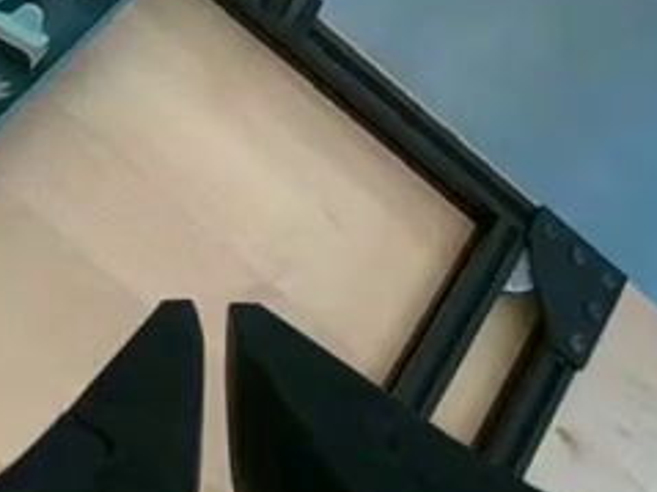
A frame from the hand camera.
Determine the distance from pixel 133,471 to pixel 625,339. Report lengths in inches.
The actual distance between pixel 133,471 and pixel 625,339 is close to 18.8 in.
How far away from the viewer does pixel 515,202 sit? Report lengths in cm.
Along the camera's viewing axis, pixel 515,202 is 49.0 cm out.
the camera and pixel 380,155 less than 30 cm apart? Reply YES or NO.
NO
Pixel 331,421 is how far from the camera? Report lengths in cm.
Relative to the camera, pixel 331,421 sits at a depth of 7.7 cm.
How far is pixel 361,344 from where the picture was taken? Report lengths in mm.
Along the camera's viewing axis, pixel 361,344 is 454 mm out.
